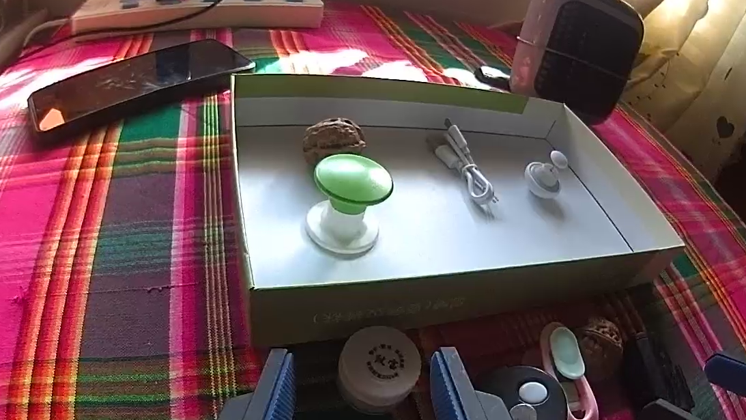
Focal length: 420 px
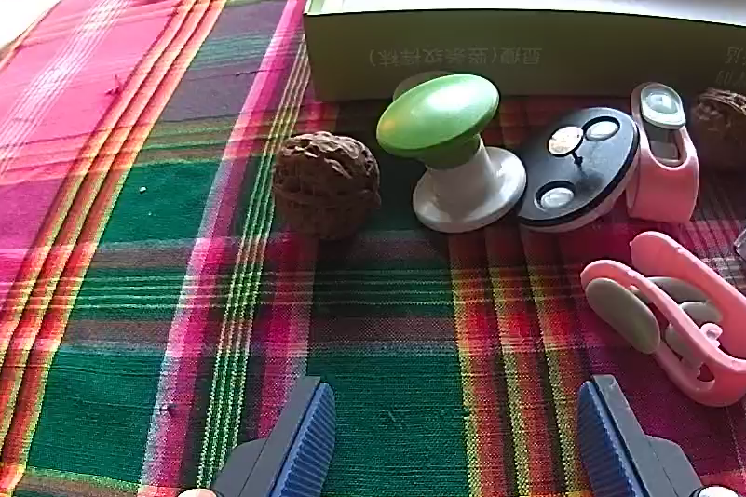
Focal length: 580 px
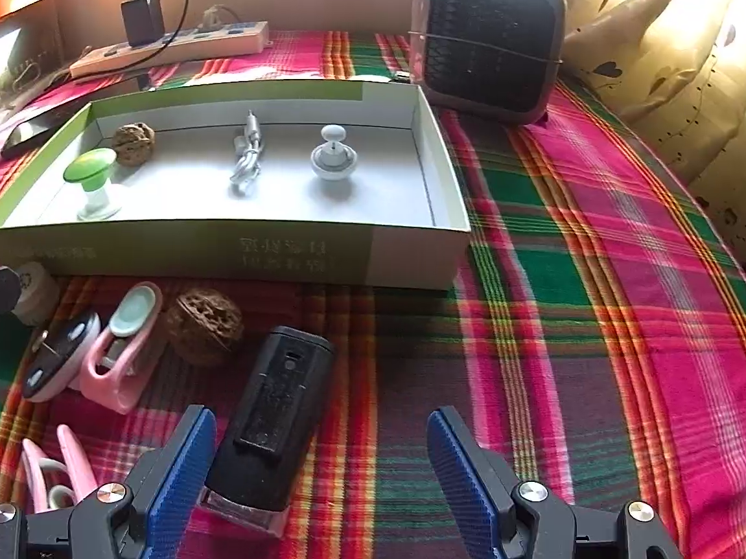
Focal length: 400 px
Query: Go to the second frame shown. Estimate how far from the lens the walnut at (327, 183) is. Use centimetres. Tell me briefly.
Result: The walnut at (327, 183) sits about 14.3 cm away.
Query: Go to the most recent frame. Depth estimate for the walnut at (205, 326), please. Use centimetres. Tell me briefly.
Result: 13.2 cm, roughly.
